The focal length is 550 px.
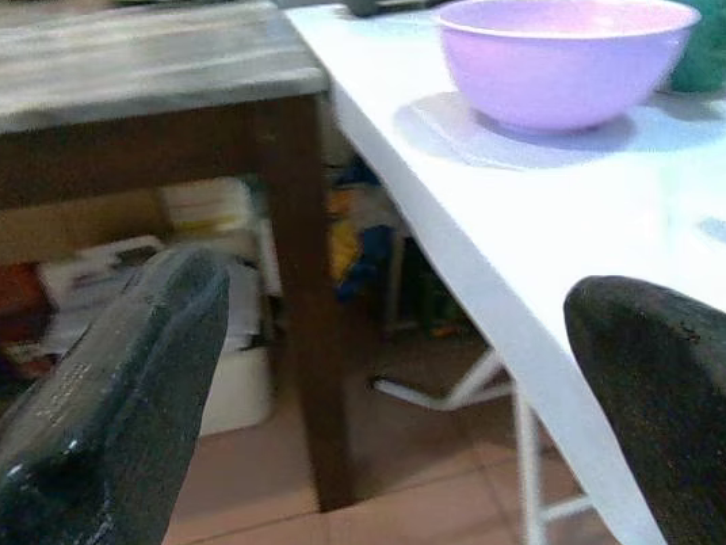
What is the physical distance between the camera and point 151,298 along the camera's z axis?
77 mm

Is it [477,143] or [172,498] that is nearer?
[172,498]

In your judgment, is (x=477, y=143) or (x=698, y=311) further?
(x=477, y=143)

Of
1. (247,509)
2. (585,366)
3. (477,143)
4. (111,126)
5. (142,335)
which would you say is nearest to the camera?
(142,335)

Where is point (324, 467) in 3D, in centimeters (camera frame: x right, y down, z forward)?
(-5.8, 29.4, 84.0)

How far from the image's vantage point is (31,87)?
46.3 centimetres

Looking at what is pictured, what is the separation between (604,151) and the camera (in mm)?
305

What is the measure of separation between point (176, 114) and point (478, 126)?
0.26 meters

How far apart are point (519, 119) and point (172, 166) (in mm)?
320

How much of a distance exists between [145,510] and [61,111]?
44.3cm

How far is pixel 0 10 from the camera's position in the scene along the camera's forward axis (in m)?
0.81

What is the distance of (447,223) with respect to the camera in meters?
0.26

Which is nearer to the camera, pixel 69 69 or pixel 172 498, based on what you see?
pixel 172 498

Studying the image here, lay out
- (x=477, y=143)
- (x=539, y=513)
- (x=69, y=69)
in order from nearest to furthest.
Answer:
1. (x=477, y=143)
2. (x=69, y=69)
3. (x=539, y=513)

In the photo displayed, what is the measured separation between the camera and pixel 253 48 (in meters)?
0.54

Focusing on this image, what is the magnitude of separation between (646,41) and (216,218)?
3.090 feet

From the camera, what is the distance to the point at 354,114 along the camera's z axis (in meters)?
0.41

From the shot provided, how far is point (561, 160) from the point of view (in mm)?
298

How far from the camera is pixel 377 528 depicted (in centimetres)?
89.0

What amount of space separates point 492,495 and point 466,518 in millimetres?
61

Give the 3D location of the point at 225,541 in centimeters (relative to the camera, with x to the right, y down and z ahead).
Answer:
(-21.9, 42.9, 88.9)

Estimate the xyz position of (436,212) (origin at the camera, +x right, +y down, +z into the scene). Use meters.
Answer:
(0.037, -0.031, 0.275)

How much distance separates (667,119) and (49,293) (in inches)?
43.57
